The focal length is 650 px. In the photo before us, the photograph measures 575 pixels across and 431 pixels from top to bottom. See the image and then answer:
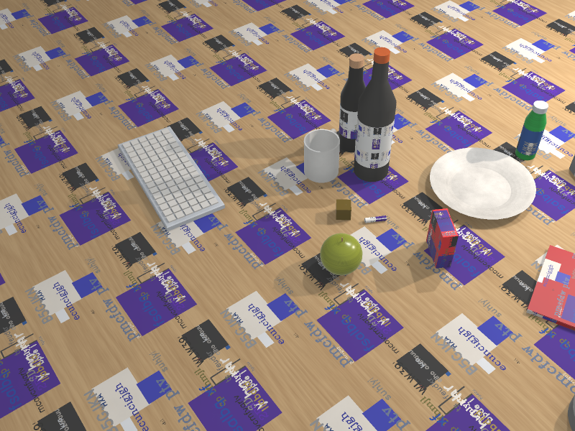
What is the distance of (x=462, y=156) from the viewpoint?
1.428m

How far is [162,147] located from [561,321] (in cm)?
90.7

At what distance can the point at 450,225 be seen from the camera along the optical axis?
118.8 centimetres

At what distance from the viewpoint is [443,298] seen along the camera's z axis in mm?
1186

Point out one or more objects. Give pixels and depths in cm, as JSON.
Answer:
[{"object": "bottle", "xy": [532, 131], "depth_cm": 137.9}, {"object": "plate", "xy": [482, 183], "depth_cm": 138.4}]

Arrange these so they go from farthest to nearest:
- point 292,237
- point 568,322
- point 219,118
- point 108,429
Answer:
point 219,118 > point 292,237 > point 568,322 > point 108,429

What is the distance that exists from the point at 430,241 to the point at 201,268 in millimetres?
446

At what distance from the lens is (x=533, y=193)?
133.7cm

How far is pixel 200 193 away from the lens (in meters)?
1.365

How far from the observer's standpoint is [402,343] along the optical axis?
1122 millimetres

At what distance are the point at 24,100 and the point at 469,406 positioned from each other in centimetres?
128.0

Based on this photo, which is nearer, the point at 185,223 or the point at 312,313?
the point at 312,313

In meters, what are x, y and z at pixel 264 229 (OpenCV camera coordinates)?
(-0.046, 0.029, 1.313)

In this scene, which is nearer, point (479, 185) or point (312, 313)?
point (312, 313)

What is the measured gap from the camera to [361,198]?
4.485ft

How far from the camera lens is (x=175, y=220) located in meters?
1.317

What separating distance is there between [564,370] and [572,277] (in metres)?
0.198

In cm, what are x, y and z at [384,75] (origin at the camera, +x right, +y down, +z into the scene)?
(18.4, -26.7, 122.9)
